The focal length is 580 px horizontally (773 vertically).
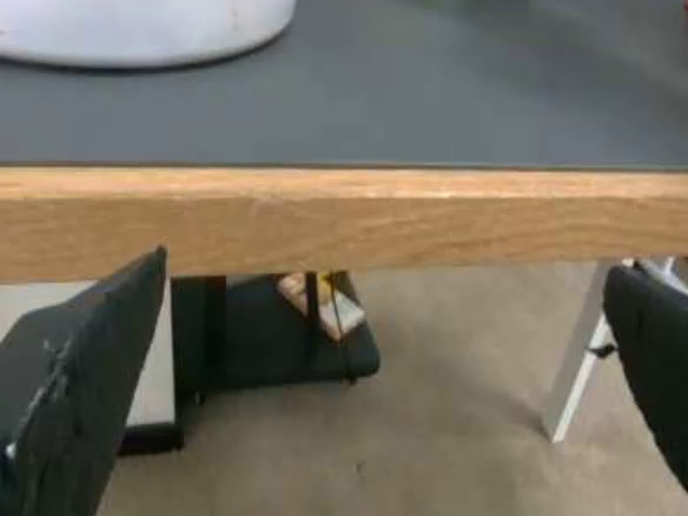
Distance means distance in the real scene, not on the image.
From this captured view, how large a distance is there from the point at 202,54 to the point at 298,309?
112.1cm

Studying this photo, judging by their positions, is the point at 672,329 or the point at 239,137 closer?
the point at 672,329

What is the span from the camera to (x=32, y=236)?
0.503 feet

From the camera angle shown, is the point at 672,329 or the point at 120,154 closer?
the point at 672,329

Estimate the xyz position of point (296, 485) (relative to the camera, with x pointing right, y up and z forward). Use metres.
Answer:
(-0.091, -0.322, 1.065)

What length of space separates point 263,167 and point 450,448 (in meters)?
1.085

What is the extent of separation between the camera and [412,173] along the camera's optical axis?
0.192m

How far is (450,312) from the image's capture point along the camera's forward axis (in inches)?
60.04

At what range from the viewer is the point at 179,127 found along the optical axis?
0.611 feet

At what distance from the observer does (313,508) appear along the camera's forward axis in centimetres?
103.5

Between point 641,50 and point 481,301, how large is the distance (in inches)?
49.02

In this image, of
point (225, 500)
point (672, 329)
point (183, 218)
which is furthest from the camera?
point (225, 500)

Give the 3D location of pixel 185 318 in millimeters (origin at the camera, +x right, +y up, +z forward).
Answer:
(-305, -88, 1093)

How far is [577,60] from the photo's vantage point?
0.323 meters

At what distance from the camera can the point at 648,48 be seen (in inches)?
14.55

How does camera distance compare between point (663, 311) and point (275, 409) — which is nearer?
point (663, 311)

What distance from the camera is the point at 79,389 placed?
8.8cm

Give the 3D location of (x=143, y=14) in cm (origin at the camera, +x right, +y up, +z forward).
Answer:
(-6.9, 6.3, 19.9)

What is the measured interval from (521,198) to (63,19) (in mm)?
159

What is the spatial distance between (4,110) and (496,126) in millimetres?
174

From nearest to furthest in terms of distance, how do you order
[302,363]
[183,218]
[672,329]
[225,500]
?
[672,329]
[183,218]
[225,500]
[302,363]

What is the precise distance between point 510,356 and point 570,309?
0.301 meters

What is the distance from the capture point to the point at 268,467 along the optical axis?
108.7cm
